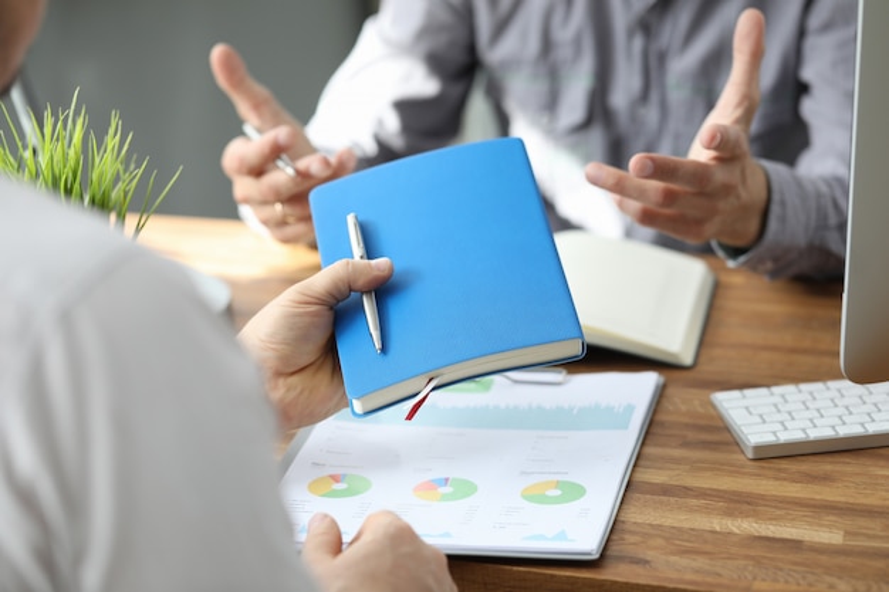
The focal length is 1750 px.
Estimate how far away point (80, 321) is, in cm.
92.7
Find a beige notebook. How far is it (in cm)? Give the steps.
Position in the image: (638, 296)
Opposite edges: (555, 244), (702, 332)
Span in the image = √((702 - 555)² + (332 - 244)²) = 171 px
Actual span ≈ 16.5 cm
Distance from the camera = focal length · actual span / span in the image = 1750 · 16.5 / 171 = 168.9 cm
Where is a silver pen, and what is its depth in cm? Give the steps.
Position in the image: (369, 294)
Opposite edges: (351, 213), (379, 352)
Span in the image = √((379 - 351)² + (352 - 213)²) = 142 px
Actual span ≈ 11.8 cm
Distance from the camera = focal length · actual span / span in the image = 1750 · 11.8 / 142 = 145.4 cm
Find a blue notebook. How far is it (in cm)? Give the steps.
Position in the image: (446, 271)
Opposite edges: (443, 385), (452, 146)
Span in the image = √((452 - 443)² + (385 - 146)²) = 239 px
Actual span ≈ 19.9 cm
Distance from the camera = focal length · actual span / span in the image = 1750 · 19.9 / 239 = 145.7 cm
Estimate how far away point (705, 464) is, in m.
1.425
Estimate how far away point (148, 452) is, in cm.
94.2
